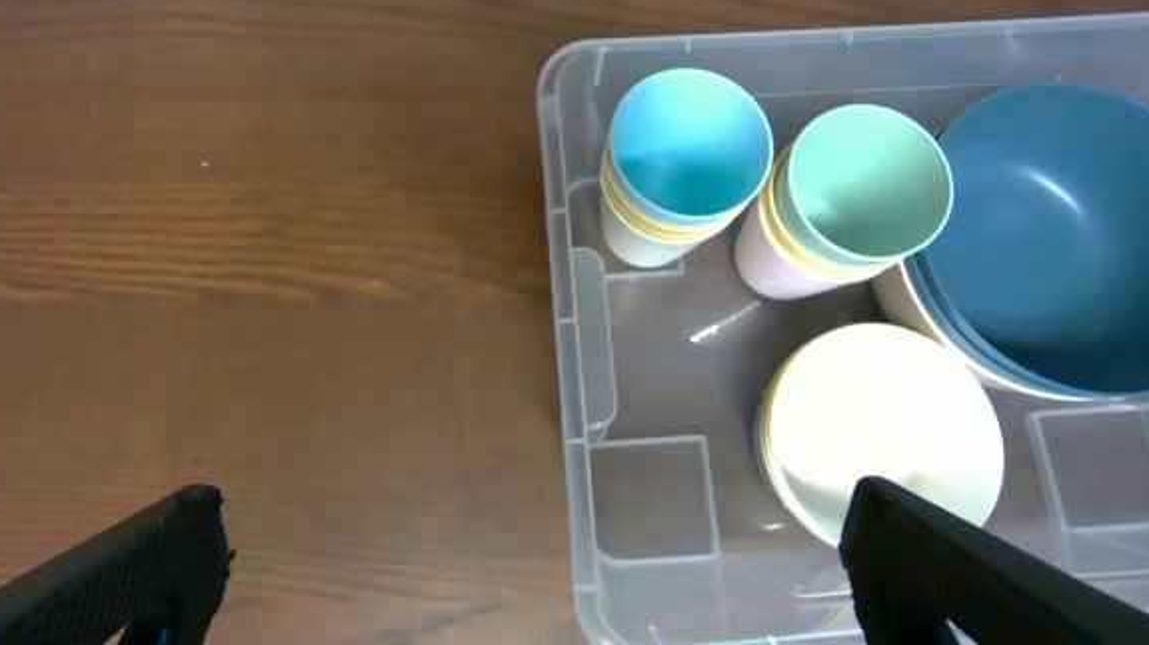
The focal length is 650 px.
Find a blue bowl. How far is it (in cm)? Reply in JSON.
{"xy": [1040, 264], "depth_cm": 38.5}
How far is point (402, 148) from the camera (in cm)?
44.6
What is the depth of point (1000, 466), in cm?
32.7
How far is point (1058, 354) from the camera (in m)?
0.36
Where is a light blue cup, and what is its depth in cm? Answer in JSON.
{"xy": [692, 146], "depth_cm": 33.0}
